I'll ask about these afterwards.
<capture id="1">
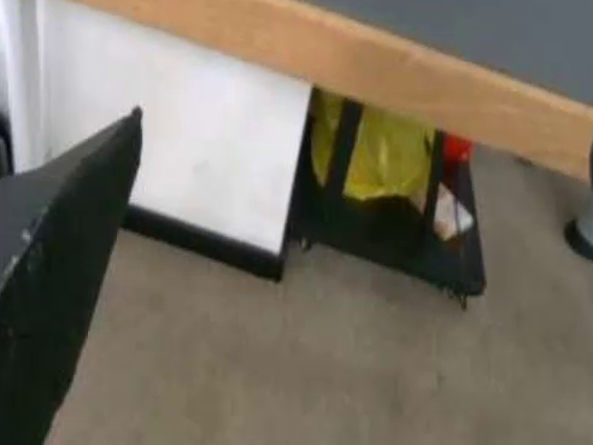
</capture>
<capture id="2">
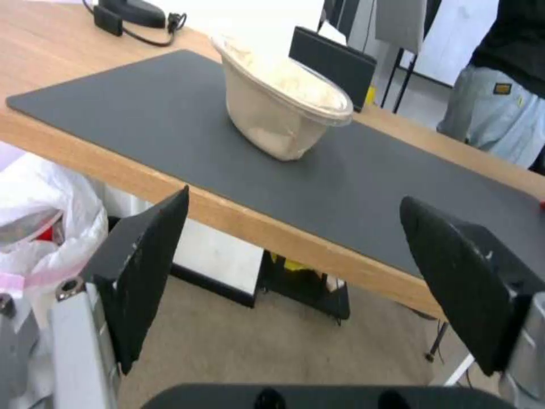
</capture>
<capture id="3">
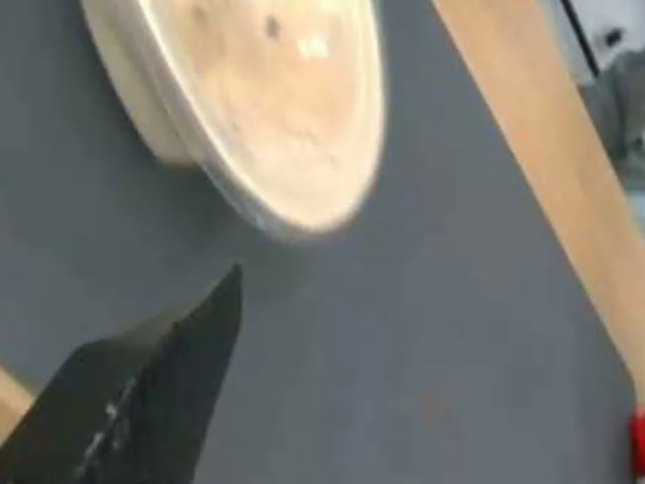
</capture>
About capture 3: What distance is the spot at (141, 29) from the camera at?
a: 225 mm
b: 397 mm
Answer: a
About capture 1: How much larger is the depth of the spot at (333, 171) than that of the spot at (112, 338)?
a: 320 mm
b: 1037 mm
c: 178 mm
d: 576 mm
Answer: c
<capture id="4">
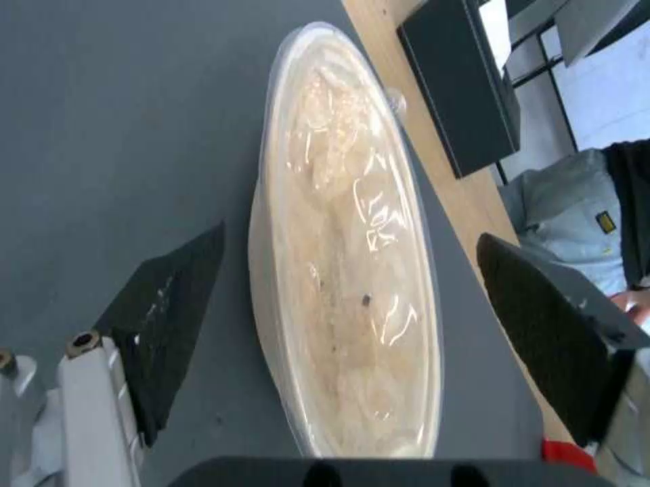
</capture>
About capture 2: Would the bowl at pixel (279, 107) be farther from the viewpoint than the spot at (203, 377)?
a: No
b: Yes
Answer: a
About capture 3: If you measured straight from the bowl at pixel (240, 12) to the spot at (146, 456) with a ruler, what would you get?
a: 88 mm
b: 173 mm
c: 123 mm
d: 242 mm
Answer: d
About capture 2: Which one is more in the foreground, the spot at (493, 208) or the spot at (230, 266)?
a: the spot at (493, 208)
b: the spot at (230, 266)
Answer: a
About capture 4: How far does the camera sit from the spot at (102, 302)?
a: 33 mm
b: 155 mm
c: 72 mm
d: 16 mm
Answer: b
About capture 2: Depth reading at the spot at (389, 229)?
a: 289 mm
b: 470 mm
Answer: a
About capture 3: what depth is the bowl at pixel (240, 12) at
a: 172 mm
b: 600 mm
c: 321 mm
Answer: c
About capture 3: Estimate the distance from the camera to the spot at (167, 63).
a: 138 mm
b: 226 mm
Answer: b
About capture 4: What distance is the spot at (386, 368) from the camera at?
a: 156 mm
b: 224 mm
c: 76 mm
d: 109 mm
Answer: b
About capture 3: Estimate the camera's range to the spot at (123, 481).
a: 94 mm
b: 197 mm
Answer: a
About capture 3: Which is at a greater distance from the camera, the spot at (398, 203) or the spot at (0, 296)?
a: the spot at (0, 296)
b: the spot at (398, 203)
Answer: b
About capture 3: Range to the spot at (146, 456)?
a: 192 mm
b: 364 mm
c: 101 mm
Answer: c
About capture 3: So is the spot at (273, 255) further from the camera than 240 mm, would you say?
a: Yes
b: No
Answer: a
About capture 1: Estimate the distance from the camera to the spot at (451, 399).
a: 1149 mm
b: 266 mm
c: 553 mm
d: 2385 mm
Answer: a
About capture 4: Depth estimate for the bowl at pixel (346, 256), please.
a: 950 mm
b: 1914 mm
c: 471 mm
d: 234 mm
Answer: d
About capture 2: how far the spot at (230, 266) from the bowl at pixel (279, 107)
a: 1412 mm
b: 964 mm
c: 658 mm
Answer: b
